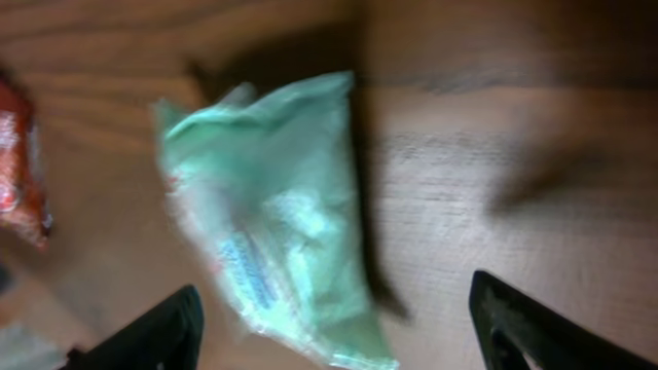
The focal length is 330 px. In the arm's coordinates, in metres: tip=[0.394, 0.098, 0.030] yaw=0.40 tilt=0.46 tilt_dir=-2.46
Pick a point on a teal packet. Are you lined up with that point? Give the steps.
Teal packet: at (254, 155)
Spot straight below the gripper: (365, 237)
Gap right in the picture: about -0.033 m
Gap up in the picture: about 0.032 m
Picture right, in the arm's axes = (cos(yaw), sin(yaw)) = (cos(0.40), sin(0.40)) = (0.921, 0.389)
Picture up, in the arm's axes = (-sin(yaw), cos(yaw)) = (-0.389, 0.921)
Move = gap right * picture right + gap up * picture up = -0.033 * (0.921, 0.389) + 0.032 * (-0.389, 0.921) = (-0.043, 0.017) m
Target = tip + move = (0.394, 0.098) + (-0.043, 0.017) = (0.351, 0.115) m
Length of the move = sqrt((-0.043)^2 + 0.017^2) = 0.046 m
Lined up (within 0.02 m)? 0.046 >= 0.02, so no
